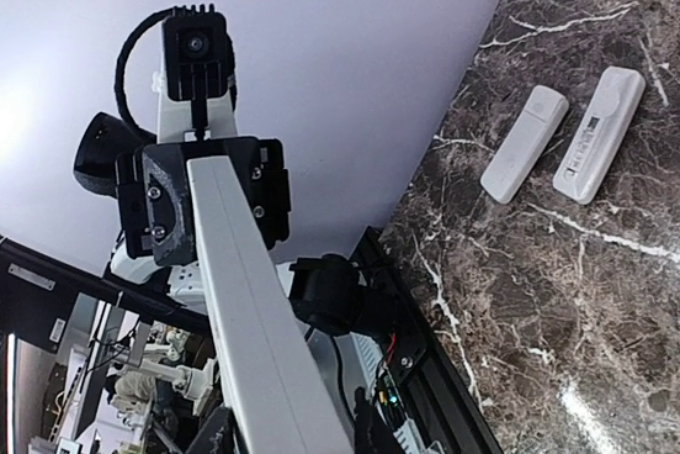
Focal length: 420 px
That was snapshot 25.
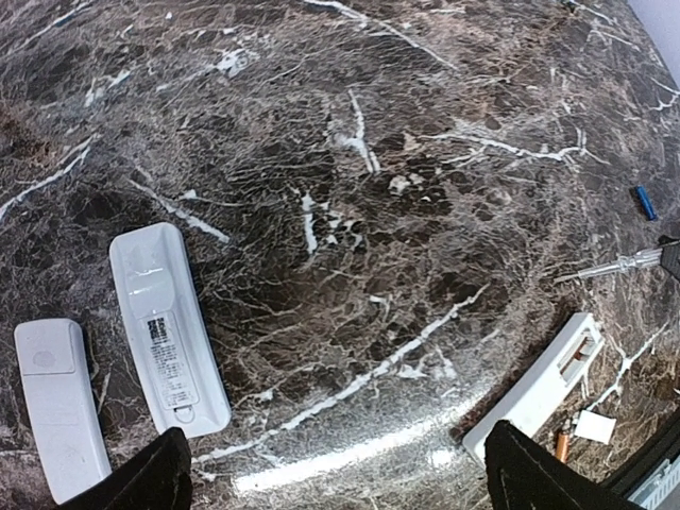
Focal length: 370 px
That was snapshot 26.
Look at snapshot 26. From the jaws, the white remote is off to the left as seen in the photo.
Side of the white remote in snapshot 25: right.
